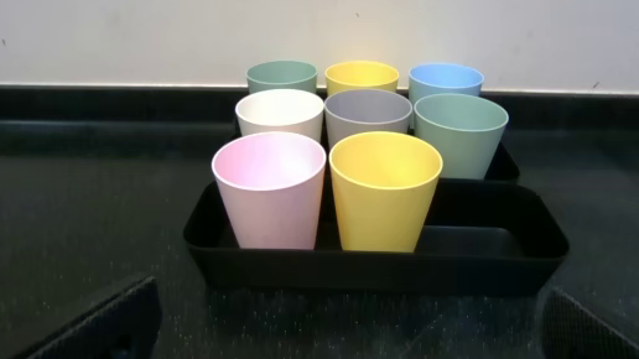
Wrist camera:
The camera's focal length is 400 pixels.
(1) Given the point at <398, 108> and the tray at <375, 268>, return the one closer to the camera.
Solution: tray at <375, 268>
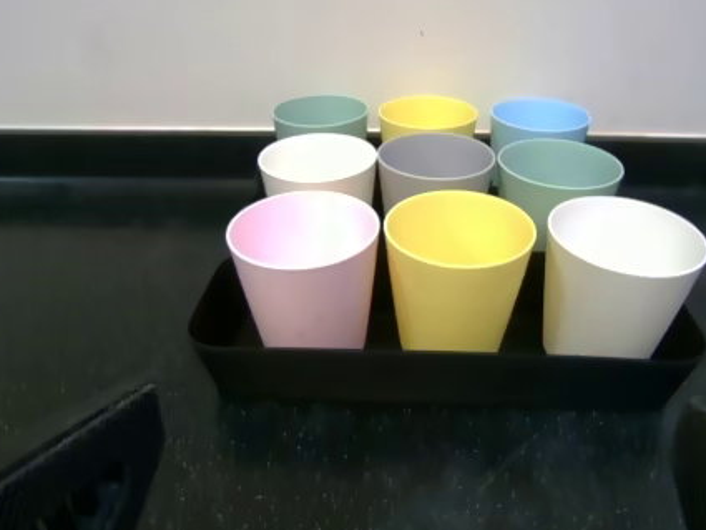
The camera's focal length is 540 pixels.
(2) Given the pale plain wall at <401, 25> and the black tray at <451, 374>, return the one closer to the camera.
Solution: black tray
